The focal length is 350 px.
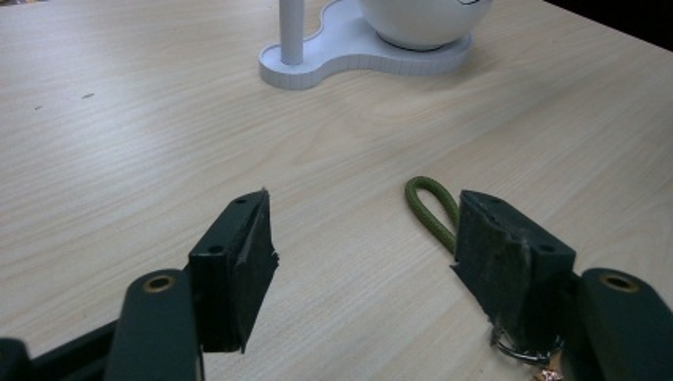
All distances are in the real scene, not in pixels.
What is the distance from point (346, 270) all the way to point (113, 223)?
133 millimetres

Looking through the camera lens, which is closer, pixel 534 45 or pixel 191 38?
pixel 191 38

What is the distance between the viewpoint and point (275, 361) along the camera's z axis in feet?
0.50

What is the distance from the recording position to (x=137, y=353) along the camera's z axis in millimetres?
51

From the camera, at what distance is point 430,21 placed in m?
0.29

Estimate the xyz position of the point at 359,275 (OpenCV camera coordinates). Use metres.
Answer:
(0.012, 0.046, 0.186)

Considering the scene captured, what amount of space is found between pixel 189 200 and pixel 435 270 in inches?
5.89

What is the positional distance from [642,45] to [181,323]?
1.982ft

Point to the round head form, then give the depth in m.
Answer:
(421, 19), 0.293 m

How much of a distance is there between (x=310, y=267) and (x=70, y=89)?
0.797ft

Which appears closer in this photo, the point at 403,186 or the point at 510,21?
the point at 403,186

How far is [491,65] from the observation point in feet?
1.20

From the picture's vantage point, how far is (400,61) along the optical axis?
323 mm

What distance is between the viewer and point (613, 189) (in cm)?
25.2

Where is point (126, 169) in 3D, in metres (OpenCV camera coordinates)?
(-0.135, -0.014, 0.219)

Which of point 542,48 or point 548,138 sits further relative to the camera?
point 542,48

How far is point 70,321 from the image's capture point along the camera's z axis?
15.5 centimetres

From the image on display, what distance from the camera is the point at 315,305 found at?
0.17 m
